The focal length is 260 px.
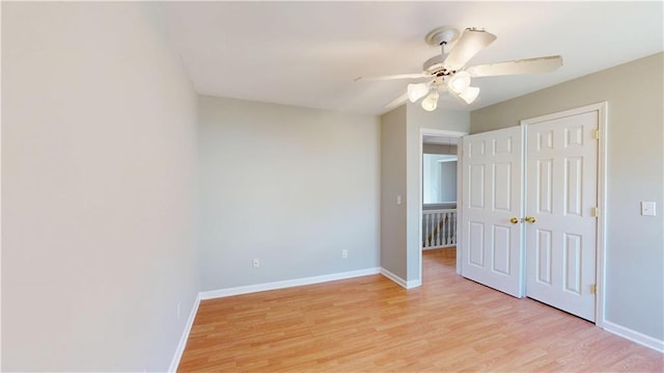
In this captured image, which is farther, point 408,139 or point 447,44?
point 408,139

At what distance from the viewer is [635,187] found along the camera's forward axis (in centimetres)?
217

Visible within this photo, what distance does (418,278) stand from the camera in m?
3.39

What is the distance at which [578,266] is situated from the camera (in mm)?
2545

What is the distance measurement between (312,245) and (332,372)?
1.76m

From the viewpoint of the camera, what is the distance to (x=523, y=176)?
298cm

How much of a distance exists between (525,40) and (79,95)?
253cm

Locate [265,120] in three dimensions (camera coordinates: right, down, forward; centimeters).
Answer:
(-85, -84, 324)

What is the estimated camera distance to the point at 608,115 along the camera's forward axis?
7.61 ft

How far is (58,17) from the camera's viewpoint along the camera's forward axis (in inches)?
27.9

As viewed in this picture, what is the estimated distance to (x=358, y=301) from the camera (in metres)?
2.94

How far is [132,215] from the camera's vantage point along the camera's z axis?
1.17 m

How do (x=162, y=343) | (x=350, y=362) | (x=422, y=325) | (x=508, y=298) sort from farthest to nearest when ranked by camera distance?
(x=508, y=298), (x=422, y=325), (x=350, y=362), (x=162, y=343)

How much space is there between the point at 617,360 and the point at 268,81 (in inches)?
148

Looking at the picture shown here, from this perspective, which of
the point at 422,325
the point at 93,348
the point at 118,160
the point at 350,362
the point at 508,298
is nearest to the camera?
the point at 93,348

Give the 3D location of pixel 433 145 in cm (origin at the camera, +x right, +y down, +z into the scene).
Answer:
(242, -97, 614)

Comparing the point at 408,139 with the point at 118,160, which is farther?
the point at 408,139

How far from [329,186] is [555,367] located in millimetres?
2732

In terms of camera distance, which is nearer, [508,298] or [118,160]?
[118,160]

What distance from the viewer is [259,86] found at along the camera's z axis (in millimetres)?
2721

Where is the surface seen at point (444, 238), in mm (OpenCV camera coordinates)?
(2449, 1129, 5570)

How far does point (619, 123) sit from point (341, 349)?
3103 mm

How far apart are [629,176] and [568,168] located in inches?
17.3
